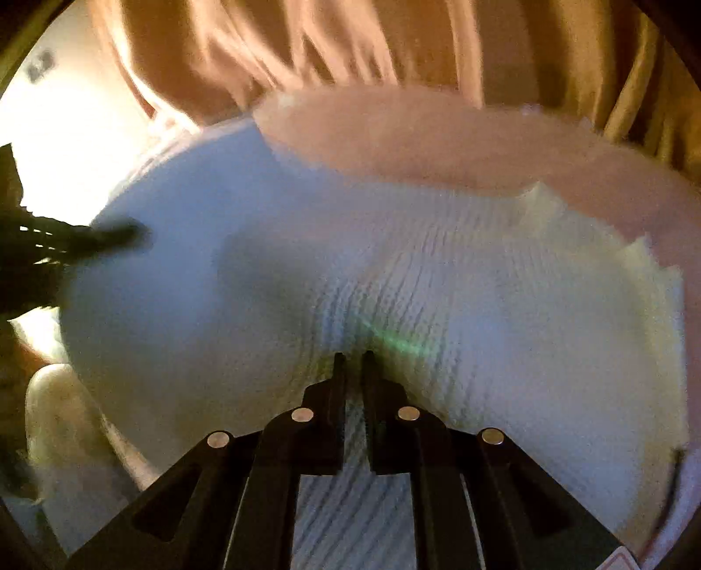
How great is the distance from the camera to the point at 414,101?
307 mm

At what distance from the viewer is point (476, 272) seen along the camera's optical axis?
163 mm

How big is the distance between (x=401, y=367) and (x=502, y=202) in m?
0.157

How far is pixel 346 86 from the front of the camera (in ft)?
1.265

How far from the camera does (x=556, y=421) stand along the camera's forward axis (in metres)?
0.108

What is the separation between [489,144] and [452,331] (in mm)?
212

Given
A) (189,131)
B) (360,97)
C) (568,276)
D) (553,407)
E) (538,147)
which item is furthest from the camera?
(189,131)

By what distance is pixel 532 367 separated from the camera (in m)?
0.127

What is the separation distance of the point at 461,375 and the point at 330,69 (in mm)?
500

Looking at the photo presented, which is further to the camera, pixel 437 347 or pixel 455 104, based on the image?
pixel 455 104

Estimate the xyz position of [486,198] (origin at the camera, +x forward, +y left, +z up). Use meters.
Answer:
(0.194, -0.113, 0.077)

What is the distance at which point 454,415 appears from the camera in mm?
122

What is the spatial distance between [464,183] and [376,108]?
0.201 m

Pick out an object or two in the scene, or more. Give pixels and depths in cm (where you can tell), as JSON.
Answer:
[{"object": "bright glare", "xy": [65, 145]}, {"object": "pink cover", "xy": [416, 136], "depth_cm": 25.4}]

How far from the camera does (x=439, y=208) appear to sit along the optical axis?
0.656ft

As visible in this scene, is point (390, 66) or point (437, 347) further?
point (390, 66)

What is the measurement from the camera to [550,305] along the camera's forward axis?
0.463 ft

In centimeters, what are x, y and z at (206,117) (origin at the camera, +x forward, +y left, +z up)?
(44.4, 31.5, 38.4)
